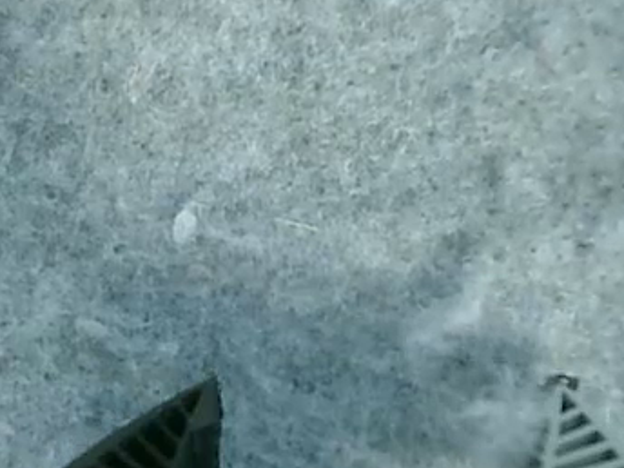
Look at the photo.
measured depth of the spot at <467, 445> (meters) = 0.134
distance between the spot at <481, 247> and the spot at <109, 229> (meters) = 0.066
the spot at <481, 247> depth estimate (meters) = 0.139
